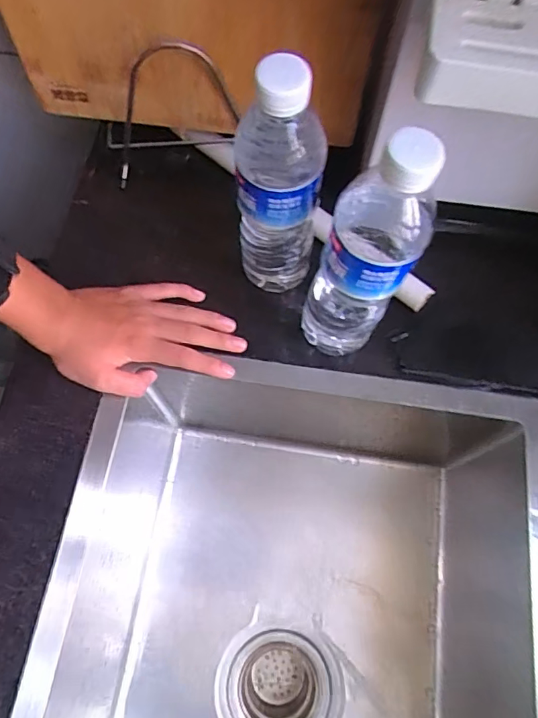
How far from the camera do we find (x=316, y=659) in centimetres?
53.7

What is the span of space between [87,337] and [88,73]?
0.821 feet

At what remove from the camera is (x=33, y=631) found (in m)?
0.377

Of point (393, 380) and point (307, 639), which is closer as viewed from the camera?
point (393, 380)

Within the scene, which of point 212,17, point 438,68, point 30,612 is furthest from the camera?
point 212,17

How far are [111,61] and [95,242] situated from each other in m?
0.216

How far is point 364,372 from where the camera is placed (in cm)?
46.4

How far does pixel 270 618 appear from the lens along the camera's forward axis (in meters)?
0.552

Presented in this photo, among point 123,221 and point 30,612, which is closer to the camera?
point 30,612

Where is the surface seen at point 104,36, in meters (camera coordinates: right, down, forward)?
(-0.142, -0.278, 0.426)

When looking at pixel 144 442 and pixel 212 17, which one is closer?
pixel 212 17

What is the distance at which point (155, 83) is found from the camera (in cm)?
46.9

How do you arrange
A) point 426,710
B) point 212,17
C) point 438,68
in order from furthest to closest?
point 426,710
point 212,17
point 438,68

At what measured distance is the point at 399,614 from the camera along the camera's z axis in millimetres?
547

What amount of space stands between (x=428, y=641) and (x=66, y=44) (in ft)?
2.266

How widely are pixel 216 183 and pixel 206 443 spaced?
30.9 centimetres

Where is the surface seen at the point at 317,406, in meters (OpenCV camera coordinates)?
(0.049, 0.048, 0.492)

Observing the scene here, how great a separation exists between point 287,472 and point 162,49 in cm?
45.9

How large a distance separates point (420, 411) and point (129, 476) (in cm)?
35.2

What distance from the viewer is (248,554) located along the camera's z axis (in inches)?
22.89

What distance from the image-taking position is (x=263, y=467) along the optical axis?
610 mm

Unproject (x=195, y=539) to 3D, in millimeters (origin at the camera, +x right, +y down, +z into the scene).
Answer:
(-88, 215, 588)

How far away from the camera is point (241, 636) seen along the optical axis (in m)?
0.546
